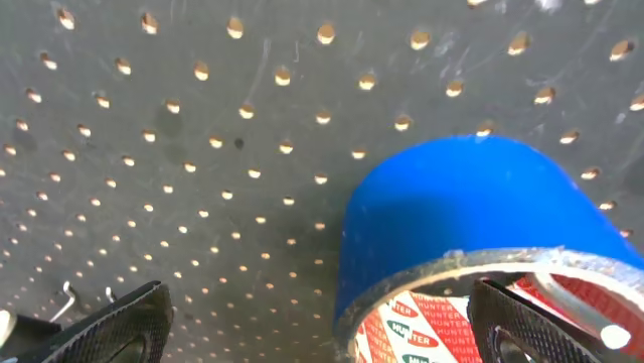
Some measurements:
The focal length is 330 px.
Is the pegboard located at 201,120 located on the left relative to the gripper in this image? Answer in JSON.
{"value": true}
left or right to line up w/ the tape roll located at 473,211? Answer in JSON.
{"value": "right"}
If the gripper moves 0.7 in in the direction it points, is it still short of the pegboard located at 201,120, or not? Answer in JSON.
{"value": true}
